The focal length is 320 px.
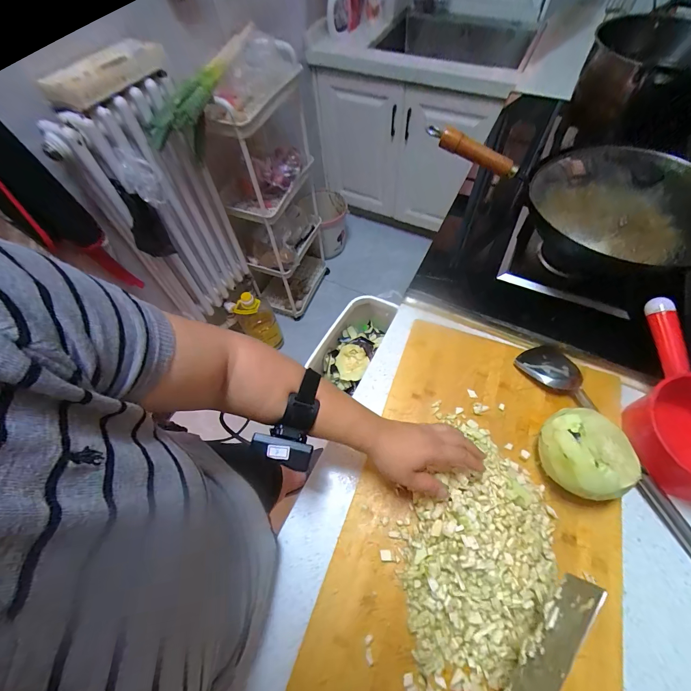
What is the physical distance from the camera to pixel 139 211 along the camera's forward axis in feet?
2.74

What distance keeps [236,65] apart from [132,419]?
95.2 centimetres

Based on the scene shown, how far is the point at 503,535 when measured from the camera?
1.336 feet

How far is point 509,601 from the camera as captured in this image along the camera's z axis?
0.38 m

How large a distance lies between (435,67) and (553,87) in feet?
1.45

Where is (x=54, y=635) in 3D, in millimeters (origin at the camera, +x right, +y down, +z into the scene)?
(-146, 146, 163)

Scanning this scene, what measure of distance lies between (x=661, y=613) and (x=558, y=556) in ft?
0.44

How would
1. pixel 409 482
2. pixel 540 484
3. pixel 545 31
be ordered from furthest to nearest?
1. pixel 545 31
2. pixel 540 484
3. pixel 409 482

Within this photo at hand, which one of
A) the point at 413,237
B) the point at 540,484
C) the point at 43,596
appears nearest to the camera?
the point at 43,596

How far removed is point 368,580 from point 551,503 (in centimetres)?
27.2

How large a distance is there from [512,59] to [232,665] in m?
1.96

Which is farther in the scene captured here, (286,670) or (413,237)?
(413,237)

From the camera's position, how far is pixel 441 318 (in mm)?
632

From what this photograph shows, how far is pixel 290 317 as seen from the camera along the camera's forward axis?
66.96 inches

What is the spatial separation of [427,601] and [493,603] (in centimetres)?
7.6

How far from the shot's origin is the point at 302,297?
1.73m

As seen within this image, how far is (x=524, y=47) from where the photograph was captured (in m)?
1.26

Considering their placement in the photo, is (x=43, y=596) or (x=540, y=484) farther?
(x=540, y=484)

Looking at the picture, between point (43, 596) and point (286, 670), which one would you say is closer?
point (43, 596)

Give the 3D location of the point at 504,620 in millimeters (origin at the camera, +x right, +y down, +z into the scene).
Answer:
(189, 326, 384)

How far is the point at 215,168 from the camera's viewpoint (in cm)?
105.2

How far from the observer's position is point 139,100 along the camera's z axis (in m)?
0.78

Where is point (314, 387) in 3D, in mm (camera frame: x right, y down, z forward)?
(-36, 50, 383)
